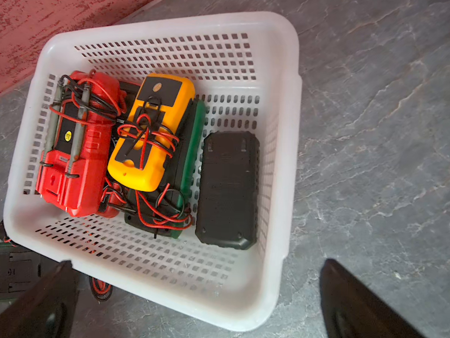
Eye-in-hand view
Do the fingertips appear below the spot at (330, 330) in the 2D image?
No

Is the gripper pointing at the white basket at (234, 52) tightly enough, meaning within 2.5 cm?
No

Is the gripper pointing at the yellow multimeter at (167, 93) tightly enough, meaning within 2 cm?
No

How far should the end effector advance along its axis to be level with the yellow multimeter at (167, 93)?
Roughly 234 mm

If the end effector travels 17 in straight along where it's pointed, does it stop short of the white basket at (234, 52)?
No

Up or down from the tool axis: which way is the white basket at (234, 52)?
Up

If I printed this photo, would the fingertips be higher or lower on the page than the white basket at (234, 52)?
Lower

